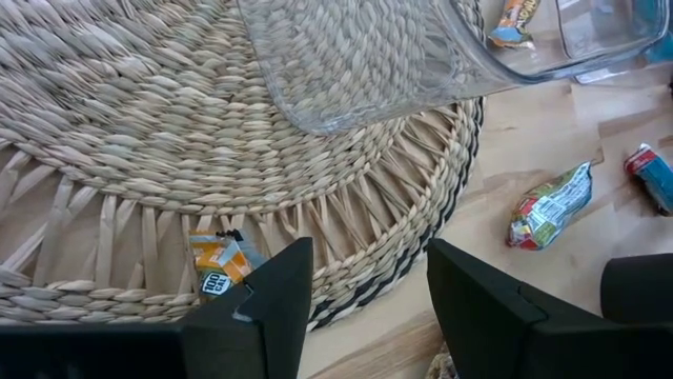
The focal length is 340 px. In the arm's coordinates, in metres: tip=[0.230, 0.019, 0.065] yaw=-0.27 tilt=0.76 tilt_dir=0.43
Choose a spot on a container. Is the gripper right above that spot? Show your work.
Container: at (368, 61)
Going straight down, the gripper lands at: (285, 245)
Error right in the image ≈ 0.046 m
Error up in the image ≈ 0.102 m
Image right, in the arm's axes = (cos(yaw), sin(yaw)) = (cos(-0.27), sin(-0.27)) = (0.964, -0.267)
Image up, in the arm's axes = (-sin(yaw), cos(yaw)) = (0.267, 0.964)
Move = error right × image right + error up × image up = 0.046 × (0.964, -0.267) + 0.102 × (0.267, 0.964) = (0.072, 0.086) m
Goal = tip + move = (0.230, 0.019) + (0.072, 0.086) = (0.302, 0.105) m
Distance to move = √(0.072² + 0.086²) = 0.112 m
Lined up (within 0.02 m)? 0.112 ≥ 0.02, so no
